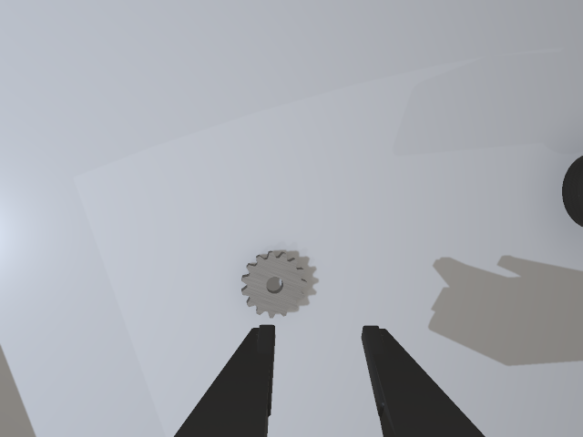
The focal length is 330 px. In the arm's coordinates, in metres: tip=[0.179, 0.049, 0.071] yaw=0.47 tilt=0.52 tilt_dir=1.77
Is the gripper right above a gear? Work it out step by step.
Gear: at (278, 296)
Where the gripper would land: (283, 276)
Gap right in the image ≈ -0.003 m
Gap up in the image ≈ -0.013 m
Image right, in the arm's axes = (cos(yaw), sin(yaw)) = (cos(0.47), sin(0.47)) = (0.892, 0.453)
Image up, in the arm's axes = (-sin(yaw), cos(yaw)) = (-0.453, 0.892)
Move = gap right * image right + gap up * image up = -0.003 * (0.892, 0.453) + (-0.013) * (-0.453, 0.892) = (0.003, -0.013) m
Target = tip + move = (0.179, 0.049) + (0.003, -0.013) = (0.182, 0.036) m
Distance to move = sqrt(0.003^2 + (-0.013)^2) = 0.013 m
Lined up (within 0.02 m)? 0.013 < 0.02, so yes
